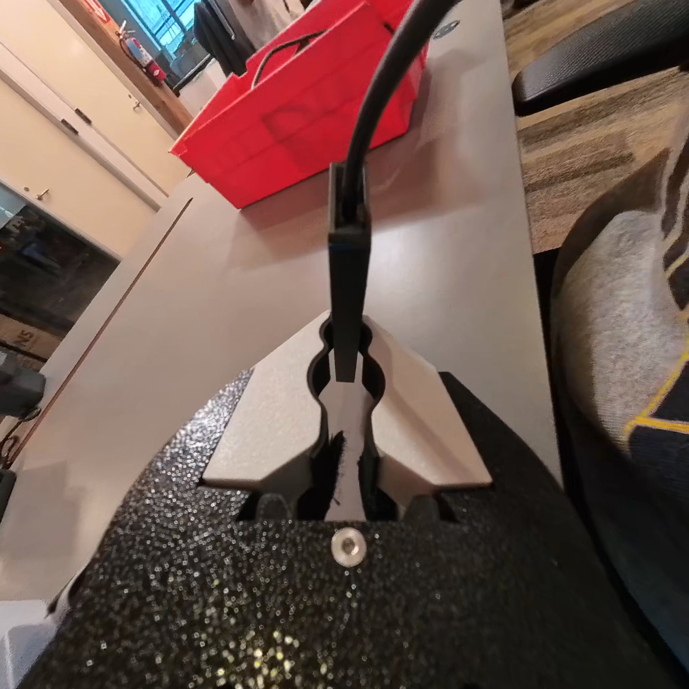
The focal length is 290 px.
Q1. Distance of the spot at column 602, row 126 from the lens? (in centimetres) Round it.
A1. 109 centimetres

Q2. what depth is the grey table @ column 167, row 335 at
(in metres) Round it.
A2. 0.35 metres

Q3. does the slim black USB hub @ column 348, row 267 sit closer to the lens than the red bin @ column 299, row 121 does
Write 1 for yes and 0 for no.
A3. 1

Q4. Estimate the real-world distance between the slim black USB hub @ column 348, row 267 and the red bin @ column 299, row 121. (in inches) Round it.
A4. 12 inches

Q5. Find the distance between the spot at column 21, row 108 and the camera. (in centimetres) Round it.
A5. 296 centimetres

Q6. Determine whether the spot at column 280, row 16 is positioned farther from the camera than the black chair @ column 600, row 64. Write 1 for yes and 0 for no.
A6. 1

